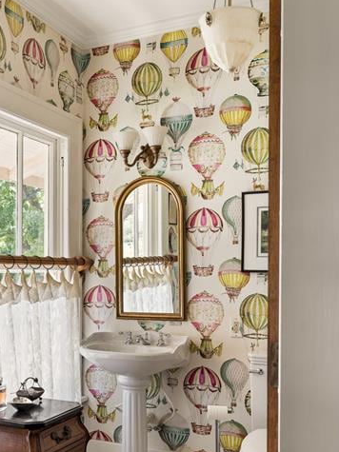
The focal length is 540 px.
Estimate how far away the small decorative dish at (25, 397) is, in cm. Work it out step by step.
Edges: (37, 378), (21, 412)
True span ≈ 18.1 cm
Span in the image = √((37 - 21)² + (412 - 378)²) = 38 px
Distance from the camera = focal length × true span / span in the image = 540 × 18.1 / 38 = 257.2 cm
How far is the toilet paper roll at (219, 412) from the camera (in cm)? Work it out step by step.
Edges: (206, 414), (229, 414)
True span ≈ 12.3 cm
Span in the image = 229 - 206 = 23 px
Distance from the camera = focal length × true span / span in the image = 540 × 12.3 / 23 = 288.8 cm
